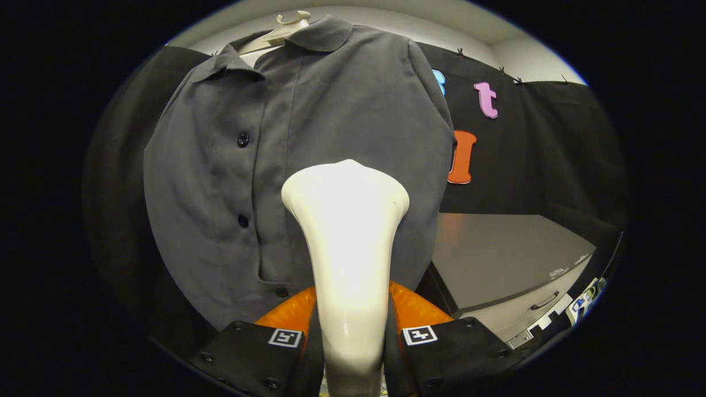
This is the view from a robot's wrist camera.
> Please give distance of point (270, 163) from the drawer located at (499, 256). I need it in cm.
37.2 centimeters or so.
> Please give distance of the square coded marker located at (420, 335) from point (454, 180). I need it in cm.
96.4 centimeters or so.
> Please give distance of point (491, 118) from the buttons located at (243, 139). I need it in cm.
119.3 centimeters or so.
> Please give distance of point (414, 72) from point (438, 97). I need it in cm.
4.7 centimeters or so.
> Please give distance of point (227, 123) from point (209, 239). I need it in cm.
16.3 centimeters or so.
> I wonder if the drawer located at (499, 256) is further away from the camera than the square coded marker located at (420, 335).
yes
